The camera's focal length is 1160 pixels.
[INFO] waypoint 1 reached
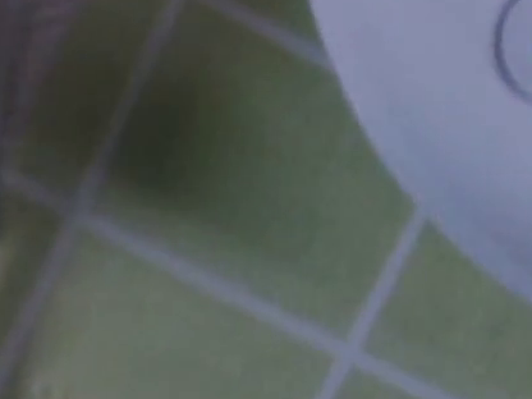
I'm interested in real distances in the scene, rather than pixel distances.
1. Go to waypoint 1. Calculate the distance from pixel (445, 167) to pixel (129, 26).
5.7 centimetres
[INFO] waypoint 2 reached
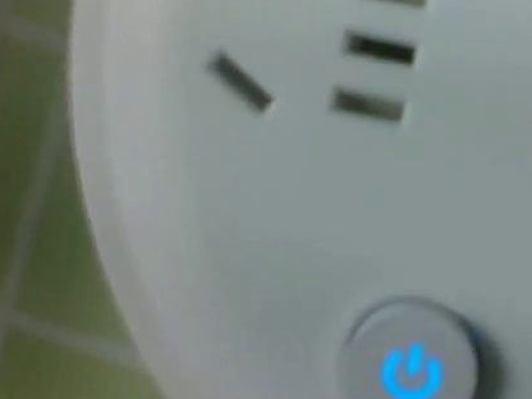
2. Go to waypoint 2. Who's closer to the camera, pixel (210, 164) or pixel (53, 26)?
pixel (210, 164)
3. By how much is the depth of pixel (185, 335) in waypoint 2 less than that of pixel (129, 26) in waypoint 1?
4.6 centimetres
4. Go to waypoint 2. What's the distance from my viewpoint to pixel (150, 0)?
12.8 centimetres
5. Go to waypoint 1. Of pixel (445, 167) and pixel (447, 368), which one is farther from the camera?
pixel (447, 368)
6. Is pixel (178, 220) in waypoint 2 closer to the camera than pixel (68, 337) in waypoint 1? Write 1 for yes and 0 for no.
1
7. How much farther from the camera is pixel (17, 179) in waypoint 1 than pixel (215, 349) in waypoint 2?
5.6 centimetres
